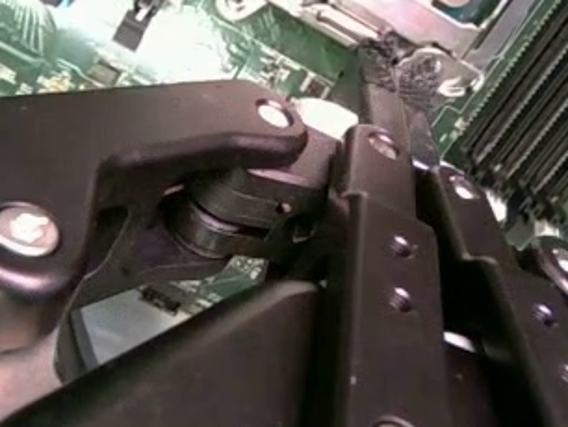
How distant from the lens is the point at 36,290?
6.9 centimetres

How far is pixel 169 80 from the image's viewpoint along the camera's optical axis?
0.653 ft

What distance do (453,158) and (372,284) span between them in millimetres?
129

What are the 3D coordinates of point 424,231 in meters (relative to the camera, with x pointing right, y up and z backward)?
(0.019, -0.002, -0.101)

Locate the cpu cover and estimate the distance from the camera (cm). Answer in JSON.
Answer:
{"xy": [359, 2], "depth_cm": 18.0}

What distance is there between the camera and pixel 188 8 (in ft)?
0.62

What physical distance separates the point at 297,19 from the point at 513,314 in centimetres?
11.8

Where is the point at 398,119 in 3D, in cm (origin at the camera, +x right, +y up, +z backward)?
(2.2, 1.8, -14.2)

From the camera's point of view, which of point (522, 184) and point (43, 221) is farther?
point (522, 184)

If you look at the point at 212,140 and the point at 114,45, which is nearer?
the point at 212,140

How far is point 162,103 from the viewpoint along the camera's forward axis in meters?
0.10

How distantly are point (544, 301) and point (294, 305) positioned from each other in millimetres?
35

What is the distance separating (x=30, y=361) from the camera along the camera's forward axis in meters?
0.07

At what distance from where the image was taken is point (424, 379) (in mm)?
74

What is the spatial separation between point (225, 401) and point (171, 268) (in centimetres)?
3.9

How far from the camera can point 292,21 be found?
0.19m

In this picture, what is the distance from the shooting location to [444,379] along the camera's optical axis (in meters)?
0.07

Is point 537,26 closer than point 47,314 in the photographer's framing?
No
